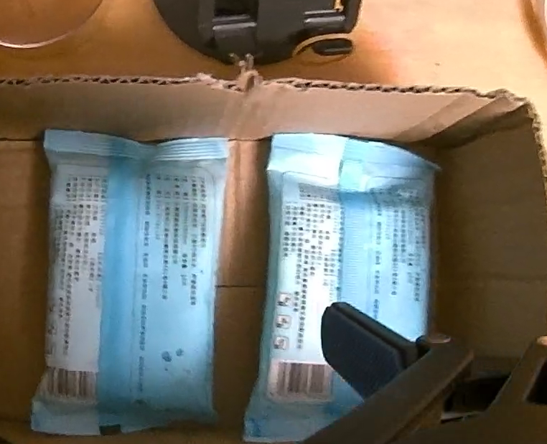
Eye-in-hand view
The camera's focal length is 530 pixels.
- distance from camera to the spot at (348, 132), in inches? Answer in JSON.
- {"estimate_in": 8.6}
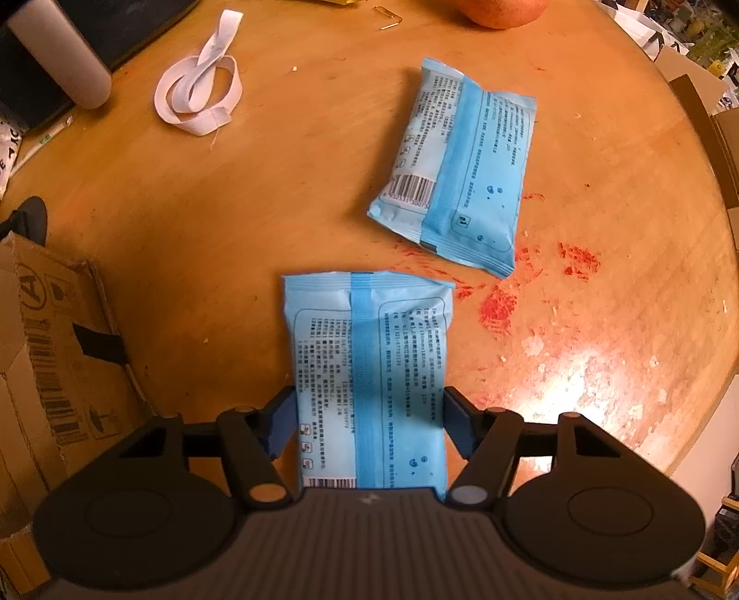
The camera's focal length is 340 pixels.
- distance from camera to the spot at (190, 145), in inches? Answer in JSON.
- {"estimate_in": 6.9}
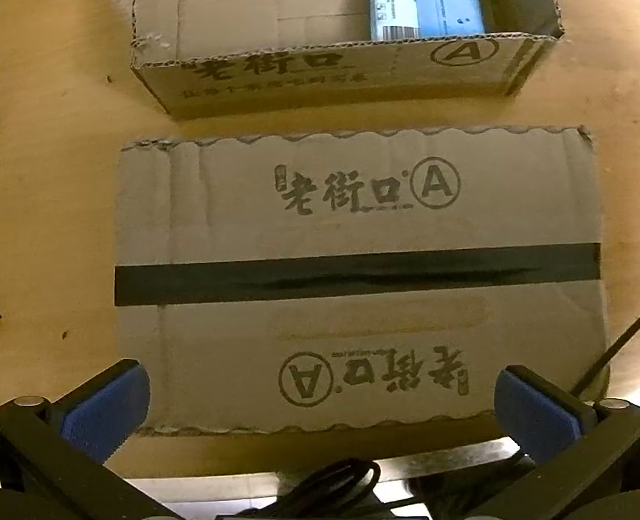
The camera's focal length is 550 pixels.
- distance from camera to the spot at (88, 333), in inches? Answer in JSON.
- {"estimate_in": 12.2}
